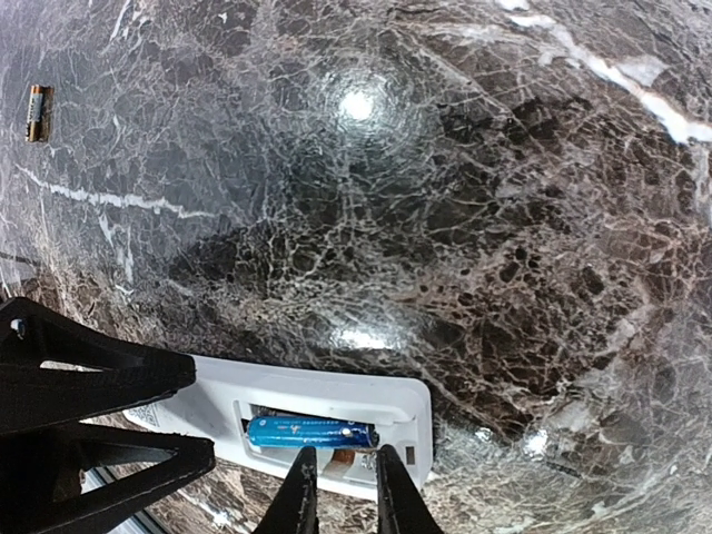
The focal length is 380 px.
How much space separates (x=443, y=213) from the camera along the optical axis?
0.323ft

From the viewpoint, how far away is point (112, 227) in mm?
170

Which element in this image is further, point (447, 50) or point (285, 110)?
point (285, 110)

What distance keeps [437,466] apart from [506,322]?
5.5 centimetres

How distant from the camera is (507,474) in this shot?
10.1cm

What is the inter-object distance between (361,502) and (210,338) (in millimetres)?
101

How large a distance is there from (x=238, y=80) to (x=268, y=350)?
0.320 feet

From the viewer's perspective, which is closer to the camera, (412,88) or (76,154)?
(412,88)

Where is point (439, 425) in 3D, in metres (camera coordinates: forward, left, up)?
(0.109, -0.029, -0.049)

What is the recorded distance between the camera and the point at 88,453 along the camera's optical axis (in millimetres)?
116

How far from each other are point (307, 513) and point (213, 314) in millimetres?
96

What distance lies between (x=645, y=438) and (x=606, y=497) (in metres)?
0.03

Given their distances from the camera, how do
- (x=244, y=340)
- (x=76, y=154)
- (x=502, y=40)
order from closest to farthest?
1. (x=502, y=40)
2. (x=244, y=340)
3. (x=76, y=154)

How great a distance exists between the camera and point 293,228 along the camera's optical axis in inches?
4.73

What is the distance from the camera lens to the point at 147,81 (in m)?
0.14

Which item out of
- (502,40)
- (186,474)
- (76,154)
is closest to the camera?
(502,40)

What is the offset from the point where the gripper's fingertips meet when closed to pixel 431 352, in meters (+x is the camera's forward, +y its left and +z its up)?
(0.013, -0.024, 0.028)

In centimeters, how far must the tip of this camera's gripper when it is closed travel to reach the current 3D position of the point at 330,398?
1.8

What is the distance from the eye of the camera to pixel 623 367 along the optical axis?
0.268 feet

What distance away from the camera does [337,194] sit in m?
0.11

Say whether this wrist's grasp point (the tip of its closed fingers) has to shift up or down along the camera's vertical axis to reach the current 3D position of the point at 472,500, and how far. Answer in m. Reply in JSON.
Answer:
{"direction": "down", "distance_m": 0.026}

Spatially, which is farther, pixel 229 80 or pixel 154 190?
pixel 154 190

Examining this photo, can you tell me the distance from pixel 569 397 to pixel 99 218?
22.2 cm

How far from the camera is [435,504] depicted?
0.11 m

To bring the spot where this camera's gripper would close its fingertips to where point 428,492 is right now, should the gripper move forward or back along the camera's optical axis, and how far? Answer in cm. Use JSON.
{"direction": "forward", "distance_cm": 2.1}

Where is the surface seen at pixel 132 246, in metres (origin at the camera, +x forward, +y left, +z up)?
(0.163, 0.102, 0.010)

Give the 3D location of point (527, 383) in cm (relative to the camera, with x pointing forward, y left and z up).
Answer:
(9.5, -5.1, -3.2)
